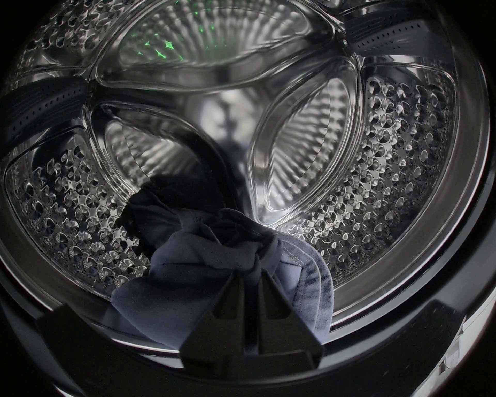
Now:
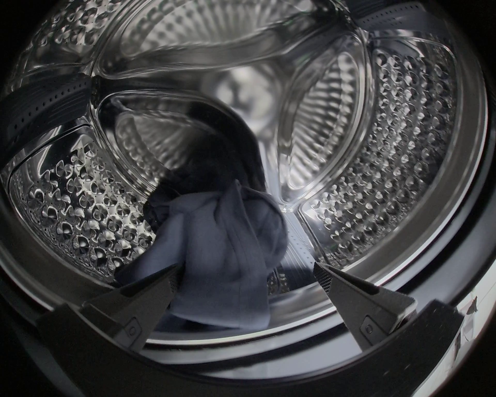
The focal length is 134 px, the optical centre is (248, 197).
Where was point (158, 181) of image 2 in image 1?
[140, 187]
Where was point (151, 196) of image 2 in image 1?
[131, 199]
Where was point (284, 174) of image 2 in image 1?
[262, 196]
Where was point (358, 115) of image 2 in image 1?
[344, 144]
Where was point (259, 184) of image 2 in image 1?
[235, 204]
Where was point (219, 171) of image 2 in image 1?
[197, 187]
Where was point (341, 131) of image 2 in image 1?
[326, 158]
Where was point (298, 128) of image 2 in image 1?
[277, 154]
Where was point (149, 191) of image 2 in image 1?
[130, 196]
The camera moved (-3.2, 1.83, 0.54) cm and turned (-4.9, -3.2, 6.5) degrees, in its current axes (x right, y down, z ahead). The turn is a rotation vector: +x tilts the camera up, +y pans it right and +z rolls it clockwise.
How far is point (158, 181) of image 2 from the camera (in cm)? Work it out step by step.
In image 1: (140, 187)
Lens distortion: too large to triangulate
Depth ~ 23.7 cm
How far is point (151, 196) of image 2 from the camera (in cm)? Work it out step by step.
In image 1: (131, 199)
Lens distortion: too large to triangulate
Depth ~ 22.9 cm
